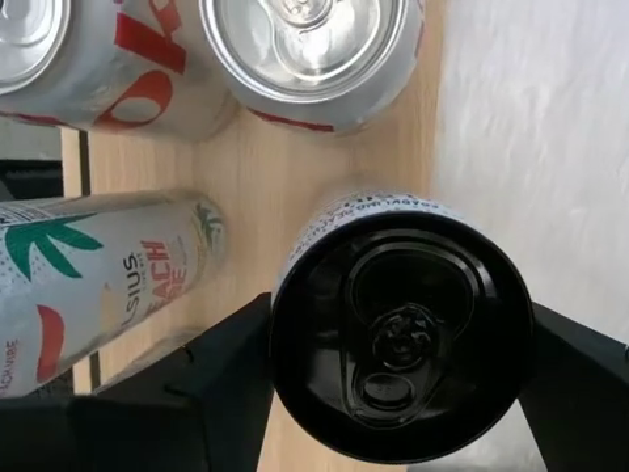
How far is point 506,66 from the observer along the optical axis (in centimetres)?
24.8

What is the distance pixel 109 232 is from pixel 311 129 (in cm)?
7.8

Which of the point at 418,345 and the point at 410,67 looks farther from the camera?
the point at 410,67

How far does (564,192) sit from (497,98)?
7.2 centimetres

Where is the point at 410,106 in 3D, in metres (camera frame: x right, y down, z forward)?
(0.050, -0.067, 0.216)

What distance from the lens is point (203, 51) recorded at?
17.9 cm

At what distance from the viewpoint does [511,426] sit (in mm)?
278

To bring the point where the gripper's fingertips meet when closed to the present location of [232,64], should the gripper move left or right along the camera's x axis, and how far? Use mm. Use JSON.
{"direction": "left", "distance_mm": 41}

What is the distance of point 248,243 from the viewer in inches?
9.49

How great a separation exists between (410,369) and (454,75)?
217 millimetres

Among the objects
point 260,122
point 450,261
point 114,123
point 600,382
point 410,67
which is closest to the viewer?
point 600,382

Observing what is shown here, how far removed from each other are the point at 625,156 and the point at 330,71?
230 millimetres

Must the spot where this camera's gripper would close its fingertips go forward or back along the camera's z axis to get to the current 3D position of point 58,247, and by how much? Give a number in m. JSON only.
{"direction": "forward", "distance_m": 0.020}

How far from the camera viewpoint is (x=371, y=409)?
91mm

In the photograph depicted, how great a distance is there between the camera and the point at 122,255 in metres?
0.150

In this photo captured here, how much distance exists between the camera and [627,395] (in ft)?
0.192

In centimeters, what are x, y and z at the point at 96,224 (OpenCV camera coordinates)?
(-7.2, -0.4, 14.7)

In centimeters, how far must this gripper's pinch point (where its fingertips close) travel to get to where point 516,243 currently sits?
18.9

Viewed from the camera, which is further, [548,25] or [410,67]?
[548,25]

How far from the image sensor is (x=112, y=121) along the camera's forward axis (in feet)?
0.505

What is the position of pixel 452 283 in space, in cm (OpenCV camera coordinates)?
(2.9, 1.0, 8.6)

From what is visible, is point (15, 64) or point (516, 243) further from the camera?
point (516, 243)

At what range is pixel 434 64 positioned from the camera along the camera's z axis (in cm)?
21.1

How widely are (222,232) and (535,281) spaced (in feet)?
0.645

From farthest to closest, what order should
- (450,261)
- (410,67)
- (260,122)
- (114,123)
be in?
(260,122)
(114,123)
(410,67)
(450,261)

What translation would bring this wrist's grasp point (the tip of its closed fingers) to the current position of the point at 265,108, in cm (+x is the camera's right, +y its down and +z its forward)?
(-3.3, -5.5, 1.1)

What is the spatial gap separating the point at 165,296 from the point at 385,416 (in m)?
0.119
